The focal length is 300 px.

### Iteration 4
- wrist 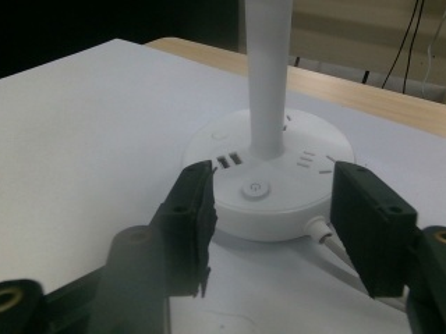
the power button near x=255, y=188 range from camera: 17.3 cm.
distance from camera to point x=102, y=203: 22.0 cm.
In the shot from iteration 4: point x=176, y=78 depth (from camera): 37.1 cm.

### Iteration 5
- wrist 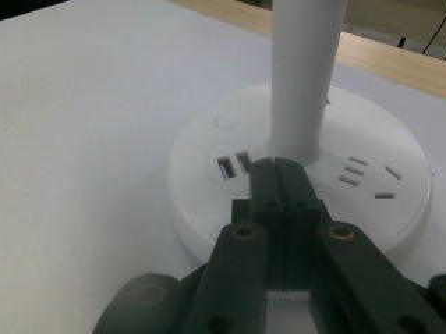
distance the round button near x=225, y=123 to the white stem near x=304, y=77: 5.8 cm.

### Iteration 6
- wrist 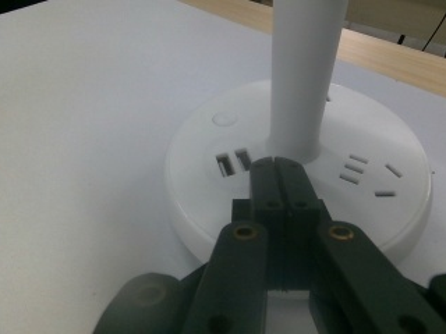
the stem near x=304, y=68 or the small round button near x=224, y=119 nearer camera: The stem.
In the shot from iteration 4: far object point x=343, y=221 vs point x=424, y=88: Point x=424, y=88.
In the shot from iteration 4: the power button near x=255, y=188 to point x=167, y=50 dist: 40.6 cm.
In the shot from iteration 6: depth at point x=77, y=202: 16.1 cm.
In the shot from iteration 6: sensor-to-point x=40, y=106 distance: 22.5 cm.
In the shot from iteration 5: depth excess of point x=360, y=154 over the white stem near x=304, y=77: 2.8 cm.
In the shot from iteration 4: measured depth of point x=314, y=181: 17.3 cm.
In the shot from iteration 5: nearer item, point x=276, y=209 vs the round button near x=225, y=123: Point x=276, y=209.
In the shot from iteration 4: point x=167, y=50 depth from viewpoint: 50.7 cm.
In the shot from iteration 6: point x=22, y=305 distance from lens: 12.7 cm.
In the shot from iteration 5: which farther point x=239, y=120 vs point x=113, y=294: Point x=239, y=120.
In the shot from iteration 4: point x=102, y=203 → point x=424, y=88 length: 141.1 cm.
